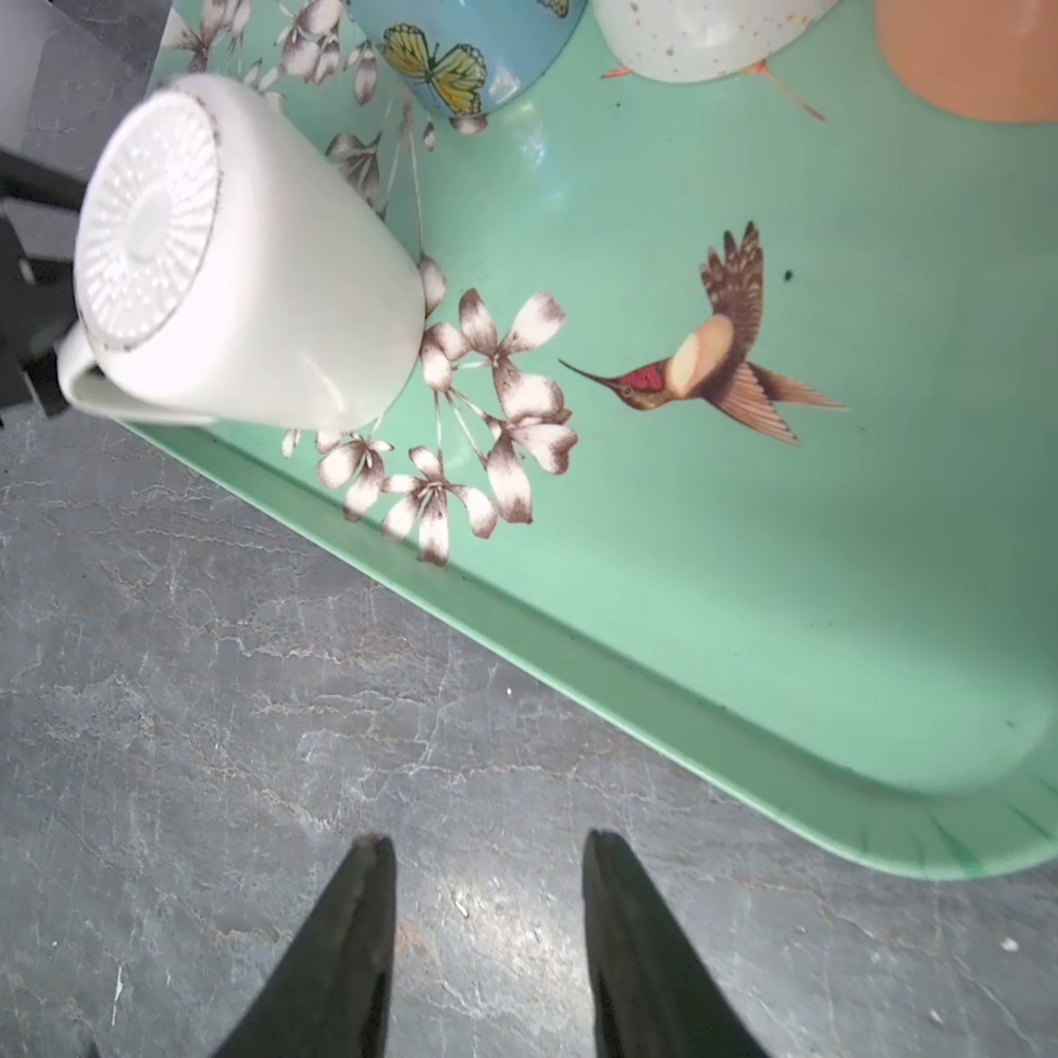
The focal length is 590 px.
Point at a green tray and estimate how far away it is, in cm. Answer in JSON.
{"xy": [897, 619], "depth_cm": 15.0}
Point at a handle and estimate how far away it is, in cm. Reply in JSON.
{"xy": [86, 387], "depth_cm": 23.3}
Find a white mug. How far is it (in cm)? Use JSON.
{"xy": [245, 280], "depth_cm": 16.2}
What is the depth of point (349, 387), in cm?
21.3
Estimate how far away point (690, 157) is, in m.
0.187
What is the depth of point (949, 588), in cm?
14.5
